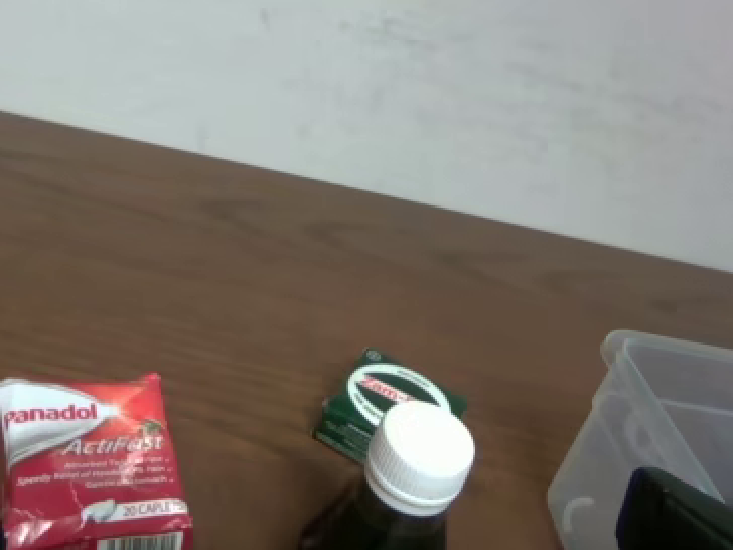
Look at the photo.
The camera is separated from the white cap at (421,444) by 7.7 in.
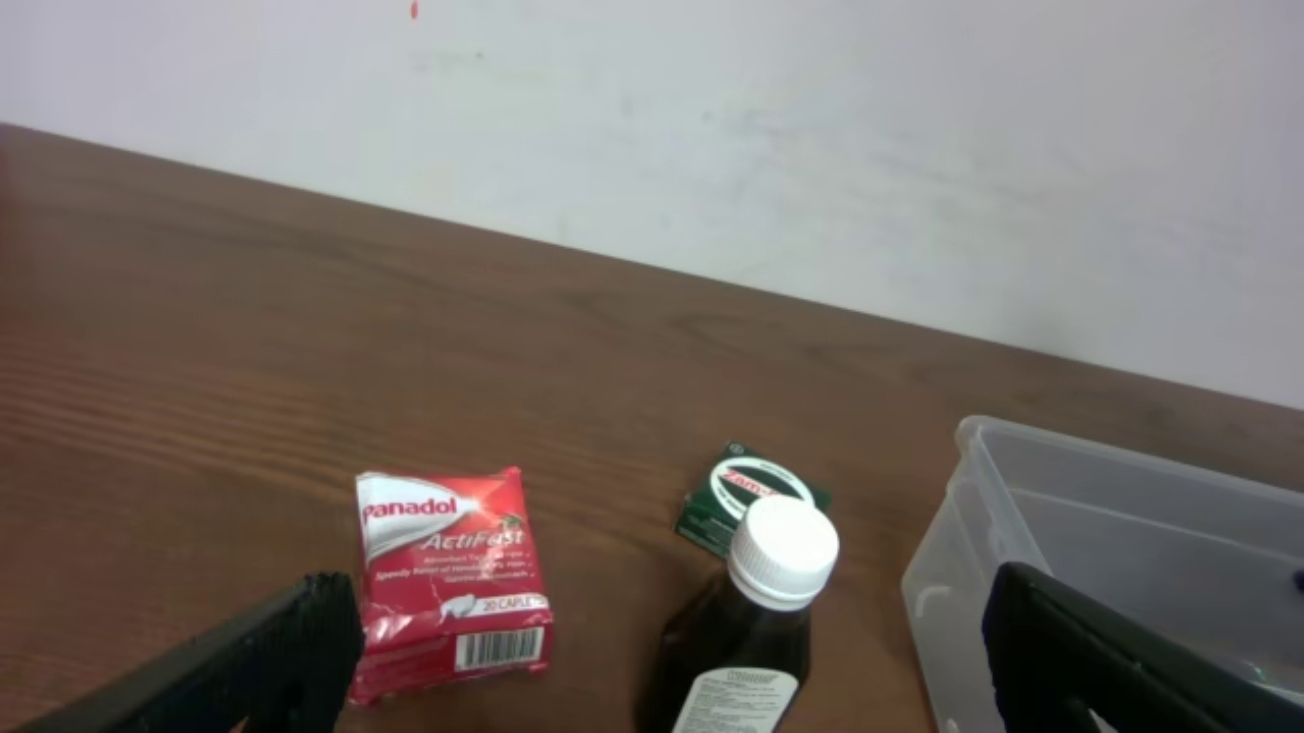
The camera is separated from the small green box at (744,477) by 13.7 in.
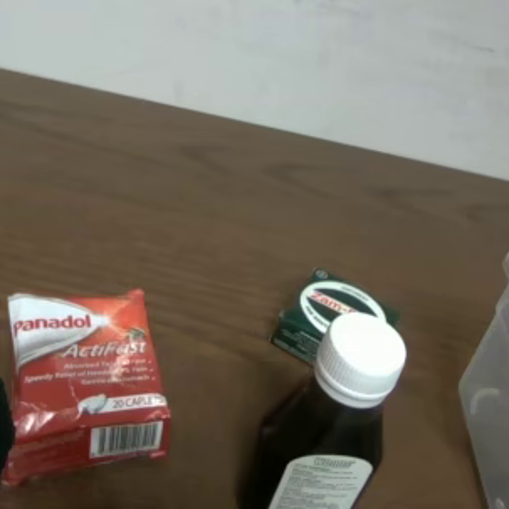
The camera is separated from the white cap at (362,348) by 7.7 in.
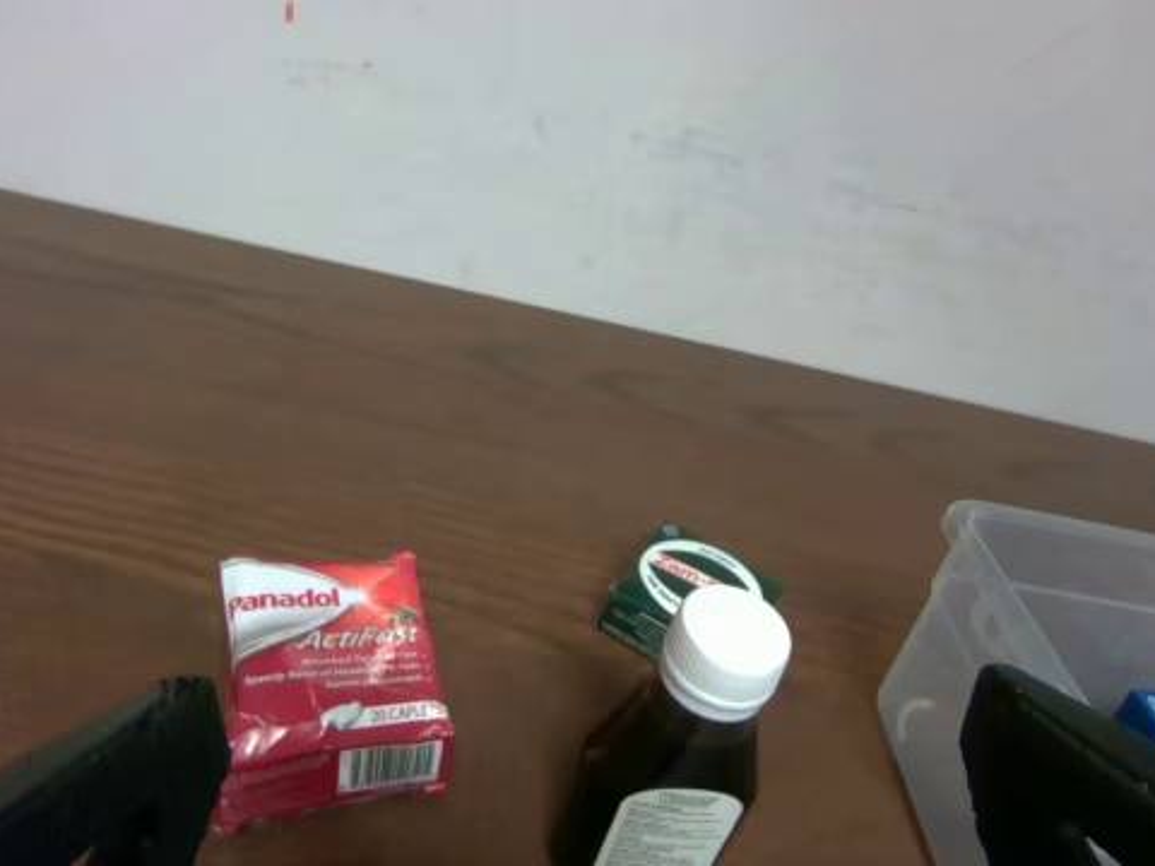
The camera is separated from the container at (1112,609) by 12.3 in.
